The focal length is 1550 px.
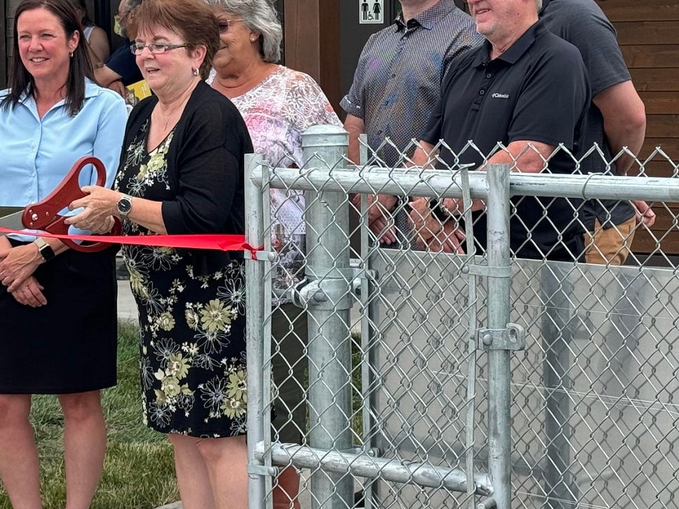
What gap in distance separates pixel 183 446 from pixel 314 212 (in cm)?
124

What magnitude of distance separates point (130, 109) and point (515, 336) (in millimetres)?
2552

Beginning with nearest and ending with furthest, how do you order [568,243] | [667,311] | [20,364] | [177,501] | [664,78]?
[667,311] → [568,243] → [20,364] → [177,501] → [664,78]

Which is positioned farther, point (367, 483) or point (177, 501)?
point (177, 501)

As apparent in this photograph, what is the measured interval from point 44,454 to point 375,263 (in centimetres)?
321

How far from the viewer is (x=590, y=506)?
9.74 feet

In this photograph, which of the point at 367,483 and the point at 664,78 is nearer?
the point at 367,483

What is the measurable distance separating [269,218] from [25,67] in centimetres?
162

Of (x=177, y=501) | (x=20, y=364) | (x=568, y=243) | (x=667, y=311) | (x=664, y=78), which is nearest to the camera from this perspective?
(x=667, y=311)

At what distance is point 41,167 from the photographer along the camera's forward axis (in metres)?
4.55

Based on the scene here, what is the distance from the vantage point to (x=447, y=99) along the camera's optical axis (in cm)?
398

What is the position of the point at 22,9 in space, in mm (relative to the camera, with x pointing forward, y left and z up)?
(4571, 935, 721)

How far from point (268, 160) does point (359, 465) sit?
4.66ft

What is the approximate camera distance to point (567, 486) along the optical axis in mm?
2994

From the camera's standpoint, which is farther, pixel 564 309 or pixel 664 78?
pixel 664 78

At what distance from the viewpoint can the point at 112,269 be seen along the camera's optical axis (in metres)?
4.62

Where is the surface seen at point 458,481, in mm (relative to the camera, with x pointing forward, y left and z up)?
(2988, -229, -436)

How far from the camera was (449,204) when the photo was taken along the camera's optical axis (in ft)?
11.9

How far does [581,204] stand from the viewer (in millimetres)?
3409

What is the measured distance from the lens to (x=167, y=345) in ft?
13.7

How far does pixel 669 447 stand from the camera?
2825mm

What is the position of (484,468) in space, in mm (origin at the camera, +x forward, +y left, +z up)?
(3188, -296, -438)

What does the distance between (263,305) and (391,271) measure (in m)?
0.29
